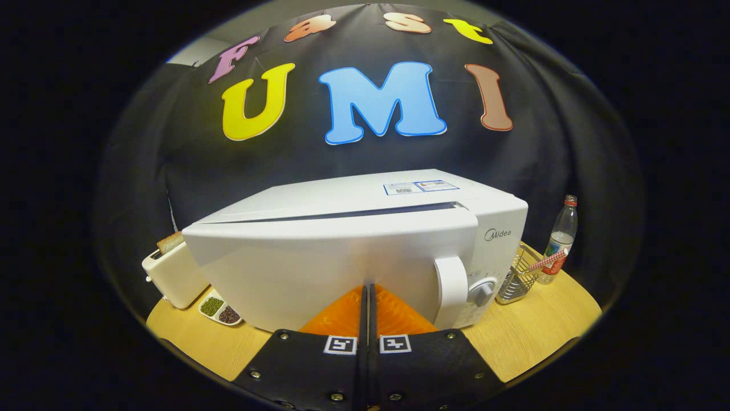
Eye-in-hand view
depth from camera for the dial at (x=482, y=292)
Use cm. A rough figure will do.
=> It's 16 cm away.
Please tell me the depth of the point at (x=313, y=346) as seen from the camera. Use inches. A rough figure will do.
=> Estimated at 2 in.
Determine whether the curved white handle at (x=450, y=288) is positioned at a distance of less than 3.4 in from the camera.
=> Nope.
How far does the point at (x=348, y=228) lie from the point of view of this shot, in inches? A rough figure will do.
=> That's 5 in.
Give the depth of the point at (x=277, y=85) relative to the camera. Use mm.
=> 415 mm from the camera.
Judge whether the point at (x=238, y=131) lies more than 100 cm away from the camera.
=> Nope.
